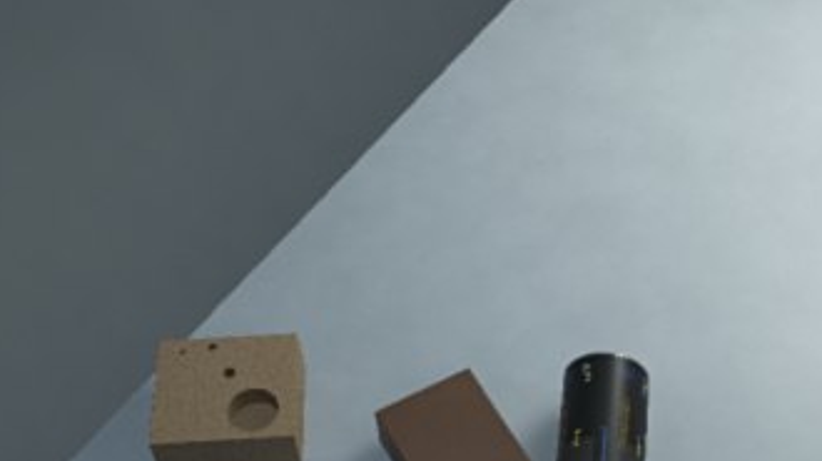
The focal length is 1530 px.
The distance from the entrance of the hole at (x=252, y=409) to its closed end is 2.0cm.
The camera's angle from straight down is 40 degrees.
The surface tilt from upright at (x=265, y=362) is 90 degrees.
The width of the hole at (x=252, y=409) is 3.9cm.
